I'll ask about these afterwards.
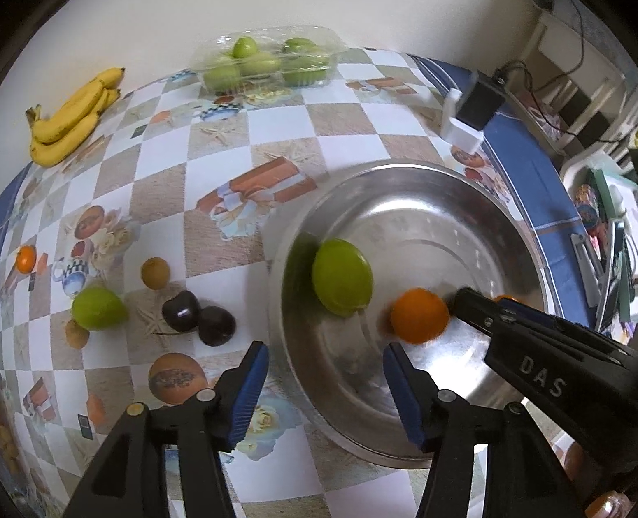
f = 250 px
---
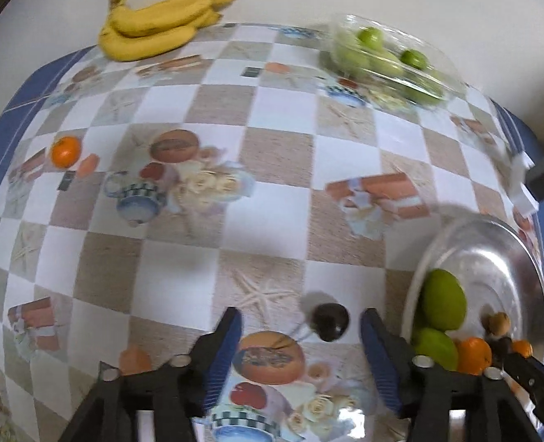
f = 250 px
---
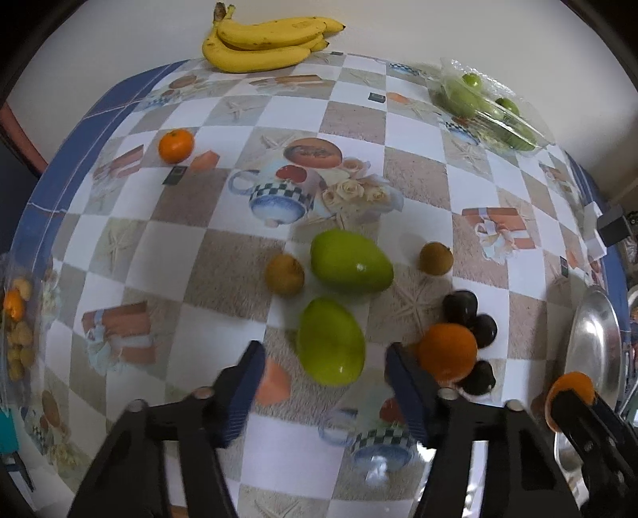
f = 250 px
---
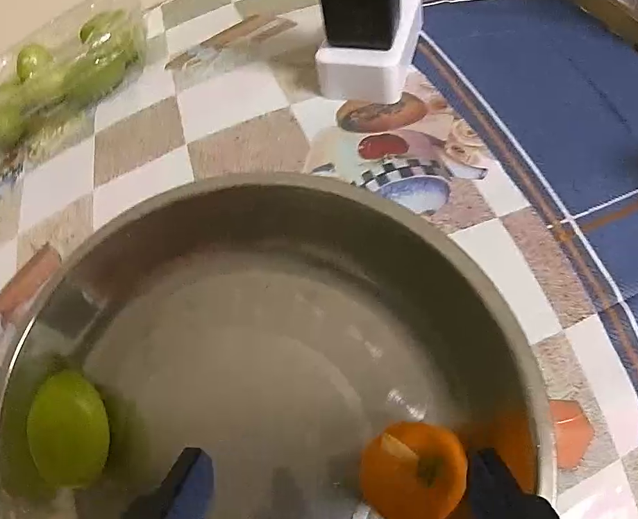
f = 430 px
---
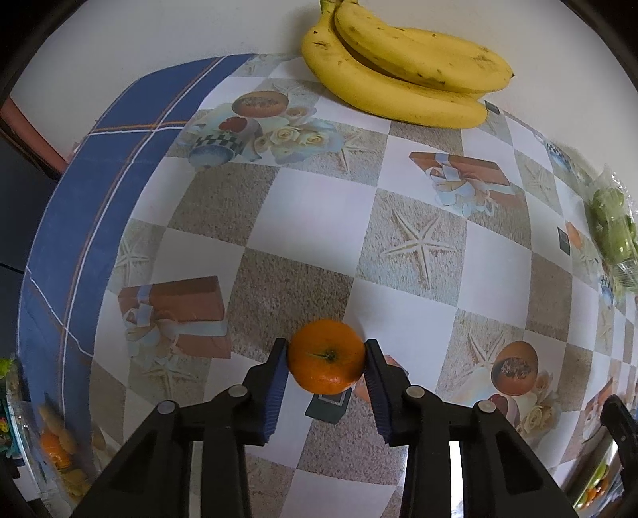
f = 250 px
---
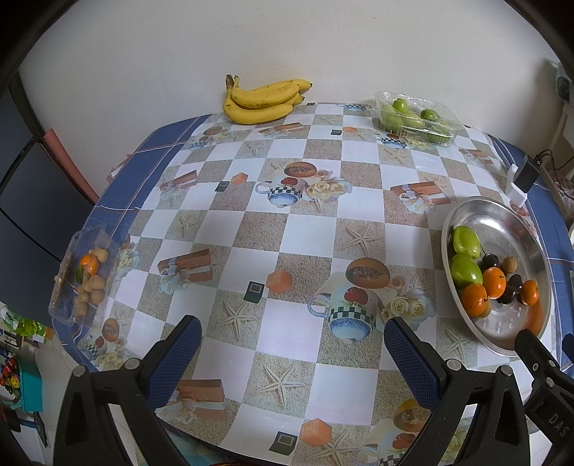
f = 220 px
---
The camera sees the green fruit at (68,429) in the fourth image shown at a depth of 14.2 cm.
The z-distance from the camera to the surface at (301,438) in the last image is 16.3 cm.
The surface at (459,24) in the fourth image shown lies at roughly 28.3 cm from the camera.
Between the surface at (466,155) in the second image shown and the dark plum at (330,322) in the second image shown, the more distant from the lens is the surface at (466,155) in the second image shown.
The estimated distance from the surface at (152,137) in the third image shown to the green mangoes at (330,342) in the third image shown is 30.8 cm.
